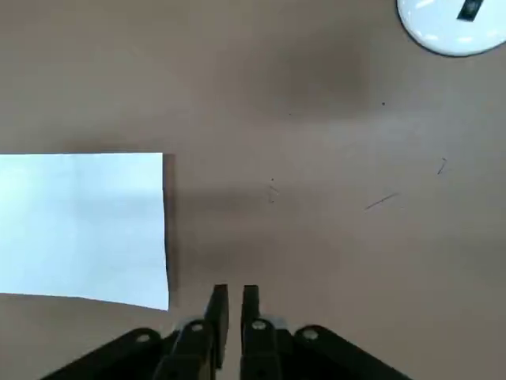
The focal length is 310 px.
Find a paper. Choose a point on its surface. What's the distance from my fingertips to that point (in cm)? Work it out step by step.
Where the fingertips would meet: at (237, 298), depth ≈ 15.6 cm
Paper: at (83, 231), depth ≈ 42.5 cm
Ahead = object depth − fingertip depth = 42.5 − 15.6 = 26.9 cm
Right of the fingertips ≈ -23.0 cm
Down from the fingertips ≈ 0.2 cm
Straight-line distance = √(ahead² + right² + down²) = √(26.9² + (-23.0)² + 0.2²) = 35.4 cm
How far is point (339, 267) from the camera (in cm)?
37.0
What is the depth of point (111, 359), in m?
0.09
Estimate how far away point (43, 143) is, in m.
0.43
